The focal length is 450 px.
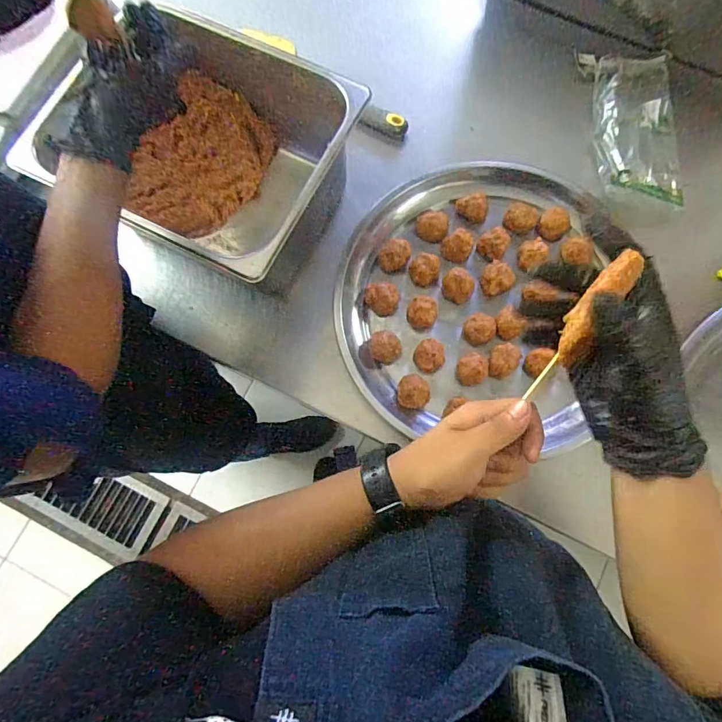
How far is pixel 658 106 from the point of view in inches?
24.83

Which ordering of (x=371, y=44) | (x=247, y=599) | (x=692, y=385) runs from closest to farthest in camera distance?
(x=247, y=599)
(x=692, y=385)
(x=371, y=44)

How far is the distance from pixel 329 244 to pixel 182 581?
446mm

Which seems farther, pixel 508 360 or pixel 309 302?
pixel 309 302

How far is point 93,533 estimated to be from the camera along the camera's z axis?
1494 mm

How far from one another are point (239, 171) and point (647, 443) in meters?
0.60

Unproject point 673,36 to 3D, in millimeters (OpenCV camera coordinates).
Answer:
(478, -494, 680)

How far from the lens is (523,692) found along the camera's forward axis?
0.20m

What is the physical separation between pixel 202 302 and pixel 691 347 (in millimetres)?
640

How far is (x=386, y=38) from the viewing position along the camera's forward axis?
73.7 centimetres

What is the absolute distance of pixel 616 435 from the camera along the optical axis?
0.30 meters

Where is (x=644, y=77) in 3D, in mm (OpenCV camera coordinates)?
(404, -403, 633)

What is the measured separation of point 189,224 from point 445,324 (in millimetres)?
372

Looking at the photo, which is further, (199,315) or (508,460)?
(199,315)

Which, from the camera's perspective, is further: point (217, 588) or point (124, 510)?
point (124, 510)

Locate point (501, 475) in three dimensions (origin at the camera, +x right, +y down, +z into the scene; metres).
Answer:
(0.107, 0.086, 0.334)

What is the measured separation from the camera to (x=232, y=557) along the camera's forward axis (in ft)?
1.11

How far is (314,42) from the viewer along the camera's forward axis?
0.73 metres

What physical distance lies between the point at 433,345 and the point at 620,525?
0.978 feet

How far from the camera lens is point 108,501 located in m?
1.48

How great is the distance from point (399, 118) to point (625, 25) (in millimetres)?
412

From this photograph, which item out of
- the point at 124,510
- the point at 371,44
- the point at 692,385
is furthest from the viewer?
the point at 124,510

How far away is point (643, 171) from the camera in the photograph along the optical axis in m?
0.59
